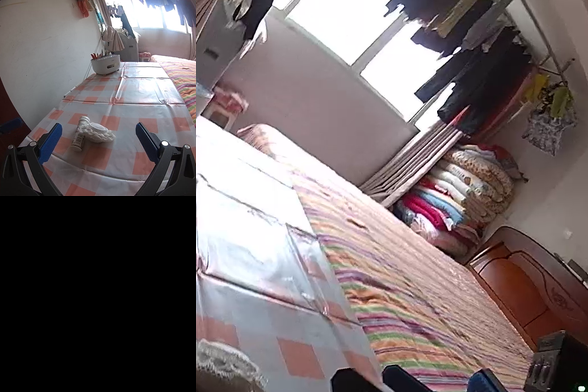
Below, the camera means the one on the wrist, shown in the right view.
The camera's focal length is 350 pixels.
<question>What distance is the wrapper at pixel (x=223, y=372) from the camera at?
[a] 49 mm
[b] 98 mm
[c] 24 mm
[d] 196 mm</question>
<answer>[d] 196 mm</answer>
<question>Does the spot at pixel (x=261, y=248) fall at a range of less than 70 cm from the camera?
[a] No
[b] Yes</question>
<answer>[b] Yes</answer>
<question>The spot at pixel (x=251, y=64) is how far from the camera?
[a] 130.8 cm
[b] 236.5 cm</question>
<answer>[b] 236.5 cm</answer>
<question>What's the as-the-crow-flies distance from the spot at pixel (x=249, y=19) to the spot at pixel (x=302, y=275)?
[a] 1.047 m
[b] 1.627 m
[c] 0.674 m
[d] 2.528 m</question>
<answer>[b] 1.627 m</answer>
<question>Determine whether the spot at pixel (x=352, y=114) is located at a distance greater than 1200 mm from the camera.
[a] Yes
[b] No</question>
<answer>[a] Yes</answer>
